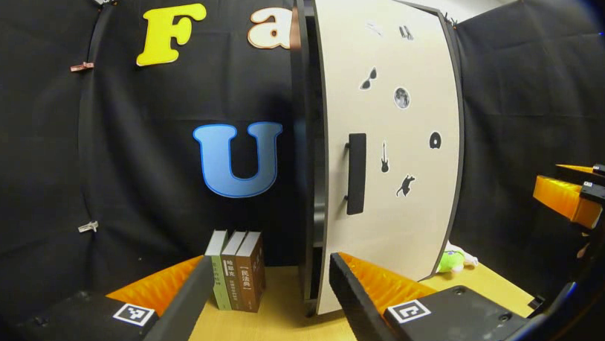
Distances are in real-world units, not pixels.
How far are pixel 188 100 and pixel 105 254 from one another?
0.819m

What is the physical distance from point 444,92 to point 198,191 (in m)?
0.885

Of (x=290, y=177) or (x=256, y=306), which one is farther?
(x=290, y=177)

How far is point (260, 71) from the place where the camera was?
0.839 m

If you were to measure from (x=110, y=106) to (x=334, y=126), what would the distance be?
85.3 cm

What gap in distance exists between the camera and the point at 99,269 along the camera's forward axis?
2.018 feet

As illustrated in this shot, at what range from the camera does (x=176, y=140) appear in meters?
0.800

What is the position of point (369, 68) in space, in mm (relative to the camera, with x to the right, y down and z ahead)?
(123, -196, 371)

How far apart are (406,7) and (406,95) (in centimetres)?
24.8

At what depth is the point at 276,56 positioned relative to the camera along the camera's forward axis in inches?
33.08

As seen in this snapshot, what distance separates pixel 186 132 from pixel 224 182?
0.855ft

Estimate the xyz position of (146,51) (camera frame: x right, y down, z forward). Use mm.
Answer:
(-619, -535, 687)

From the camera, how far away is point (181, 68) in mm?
753

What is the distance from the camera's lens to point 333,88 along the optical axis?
361 millimetres

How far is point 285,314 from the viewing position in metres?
0.609

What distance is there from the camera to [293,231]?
97.6cm

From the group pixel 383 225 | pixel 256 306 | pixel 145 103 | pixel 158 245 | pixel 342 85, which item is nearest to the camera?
pixel 342 85

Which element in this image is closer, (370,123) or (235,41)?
(370,123)

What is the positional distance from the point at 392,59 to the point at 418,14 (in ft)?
0.633

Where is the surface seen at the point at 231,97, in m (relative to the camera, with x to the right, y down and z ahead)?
(-0.266, -0.314, 0.830)

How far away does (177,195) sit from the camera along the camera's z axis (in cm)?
82.5

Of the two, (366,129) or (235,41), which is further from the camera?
(235,41)

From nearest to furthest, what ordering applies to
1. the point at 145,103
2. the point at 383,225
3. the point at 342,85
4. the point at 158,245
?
the point at 342,85 < the point at 383,225 < the point at 145,103 < the point at 158,245
